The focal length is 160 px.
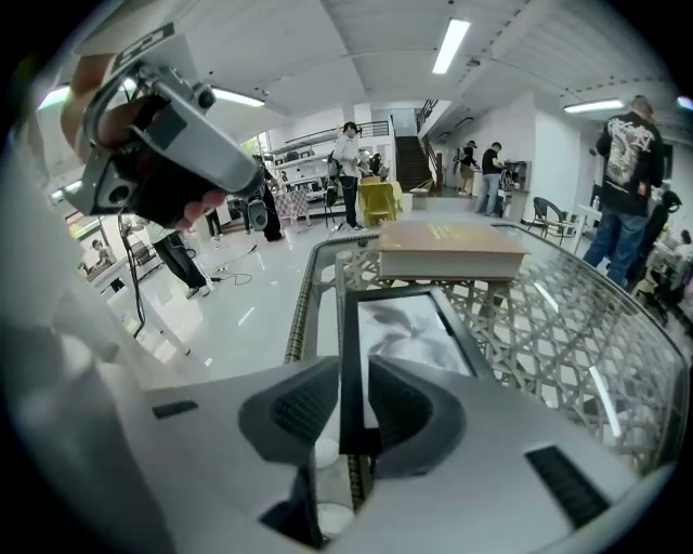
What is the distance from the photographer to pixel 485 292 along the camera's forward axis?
18.8 cm

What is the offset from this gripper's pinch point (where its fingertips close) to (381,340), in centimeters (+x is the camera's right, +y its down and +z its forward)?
(3.2, 0.4, 2.9)

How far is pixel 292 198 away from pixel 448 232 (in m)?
3.001

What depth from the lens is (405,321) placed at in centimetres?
14.8

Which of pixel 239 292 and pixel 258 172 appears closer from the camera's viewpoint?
pixel 258 172

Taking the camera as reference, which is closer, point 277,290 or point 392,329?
point 392,329

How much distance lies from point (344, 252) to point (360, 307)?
18.4 centimetres

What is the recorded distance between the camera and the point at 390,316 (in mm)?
155

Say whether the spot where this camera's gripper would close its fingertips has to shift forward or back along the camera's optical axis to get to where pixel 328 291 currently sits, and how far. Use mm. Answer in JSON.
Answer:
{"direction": "forward", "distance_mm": 148}

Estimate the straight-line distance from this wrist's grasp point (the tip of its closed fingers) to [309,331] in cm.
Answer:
8.3

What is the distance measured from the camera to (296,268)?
1.822 m

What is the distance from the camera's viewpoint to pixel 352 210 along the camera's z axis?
7.862 feet

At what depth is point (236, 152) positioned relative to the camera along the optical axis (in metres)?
0.070

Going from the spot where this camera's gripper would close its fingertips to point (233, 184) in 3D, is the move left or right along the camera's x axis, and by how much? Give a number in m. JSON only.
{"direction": "left", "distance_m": 0.069}

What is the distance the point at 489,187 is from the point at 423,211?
155.5 cm

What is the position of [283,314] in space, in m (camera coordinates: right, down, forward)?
(-0.567, 0.320, 1.259)

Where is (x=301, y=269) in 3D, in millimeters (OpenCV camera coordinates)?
(-573, -62, 1793)

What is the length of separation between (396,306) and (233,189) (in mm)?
172

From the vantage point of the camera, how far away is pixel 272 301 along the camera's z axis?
1.394 m

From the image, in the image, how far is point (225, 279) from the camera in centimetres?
179.9

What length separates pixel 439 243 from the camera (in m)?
0.197

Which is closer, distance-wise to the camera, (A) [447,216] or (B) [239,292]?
(B) [239,292]

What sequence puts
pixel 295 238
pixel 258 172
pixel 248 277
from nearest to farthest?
pixel 258 172, pixel 248 277, pixel 295 238

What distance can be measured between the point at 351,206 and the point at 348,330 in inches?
96.94

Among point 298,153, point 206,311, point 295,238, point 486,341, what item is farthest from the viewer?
point 298,153

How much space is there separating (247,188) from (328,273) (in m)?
0.209

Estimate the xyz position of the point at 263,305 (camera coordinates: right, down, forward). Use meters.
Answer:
(-0.803, 0.274, 1.358)
